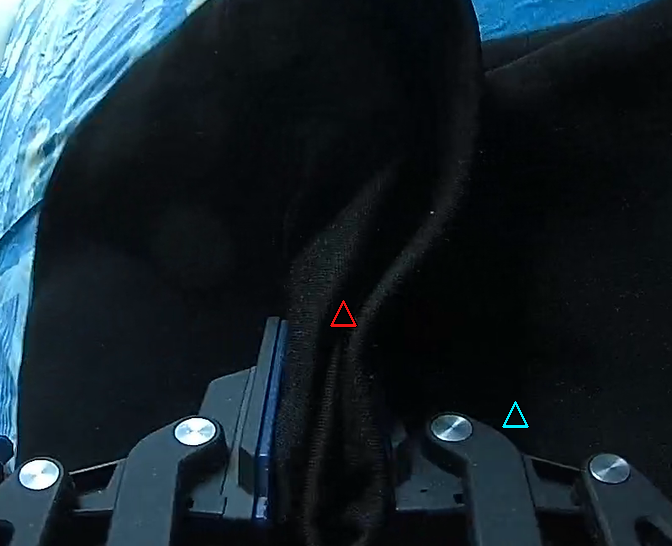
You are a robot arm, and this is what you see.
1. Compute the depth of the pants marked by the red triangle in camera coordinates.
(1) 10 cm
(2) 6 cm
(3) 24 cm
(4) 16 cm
(1)
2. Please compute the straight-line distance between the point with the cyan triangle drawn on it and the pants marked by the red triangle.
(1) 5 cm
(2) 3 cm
(1)
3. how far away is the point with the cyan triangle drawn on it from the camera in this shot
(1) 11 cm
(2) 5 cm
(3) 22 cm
(1)
